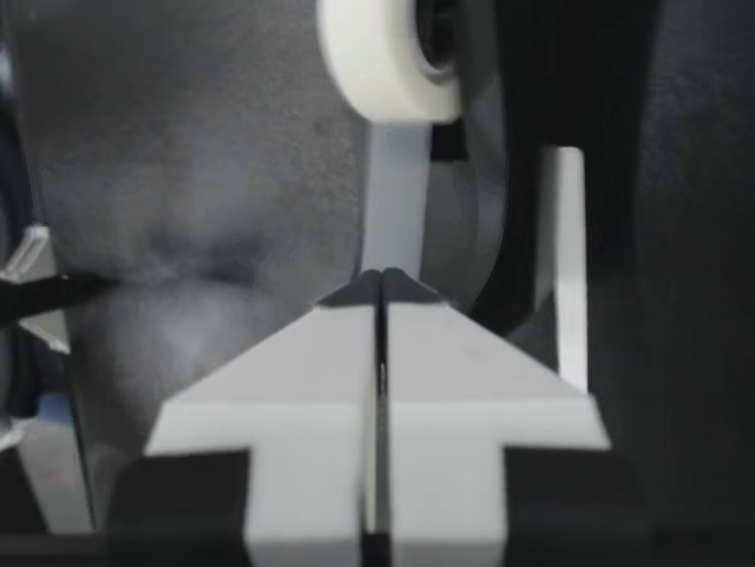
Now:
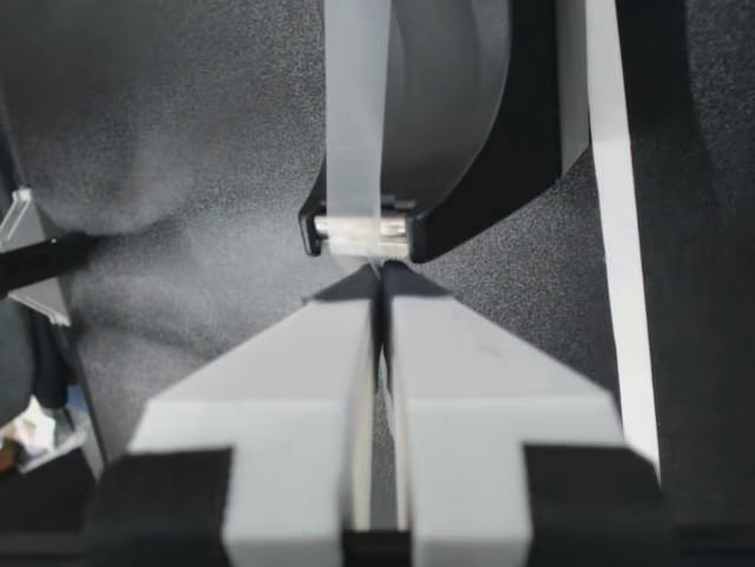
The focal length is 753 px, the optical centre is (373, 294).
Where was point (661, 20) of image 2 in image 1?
[616, 204]
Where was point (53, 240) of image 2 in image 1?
[64, 276]
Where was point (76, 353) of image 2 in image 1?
[70, 377]
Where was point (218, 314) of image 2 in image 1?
[219, 365]
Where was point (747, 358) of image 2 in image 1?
[658, 463]
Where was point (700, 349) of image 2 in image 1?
[624, 451]
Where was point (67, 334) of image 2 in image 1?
[65, 361]
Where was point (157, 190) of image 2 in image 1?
[175, 251]
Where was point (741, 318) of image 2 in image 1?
[656, 433]
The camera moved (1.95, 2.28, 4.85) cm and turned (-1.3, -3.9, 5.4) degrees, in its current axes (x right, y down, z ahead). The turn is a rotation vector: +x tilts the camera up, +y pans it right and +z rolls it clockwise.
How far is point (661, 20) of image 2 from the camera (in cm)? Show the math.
In image 1: (616, 204)
Lens distortion: small
Without the rotation = (616, 204) rotated by (1.3, 3.9, -5.4) degrees = (664, 159)
Shift in y = 159 - 20 = 139 px
Pixels from centre = 159 - 294 = -135 px
Depth = (focal length · move down - pixels from centre · move ahead) / shift = (753 · 2.28 - (-135) · 4.85) / 139 = (1716.84 - (-654.75)) / 139 = 2371.59 / 139 = 17.1 cm
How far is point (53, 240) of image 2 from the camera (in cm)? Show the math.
In image 1: (64, 276)
Lens distortion: small
Without the rotation = (64, 276) rotated by (1.3, 3.9, -5.4) degrees = (121, 286)
Shift in x = 121 - 53 = 68 px
Pixels from centre = 121 - 373 = -252 px
Depth = (focal length · move right - pixels from centre · move ahead) / shift = (753 · 1.95 - (-252) · 4.85) / 68 = (1468.35 - (-1222.2)) / 68 = 2690.55 / 68 = 39.6 cm
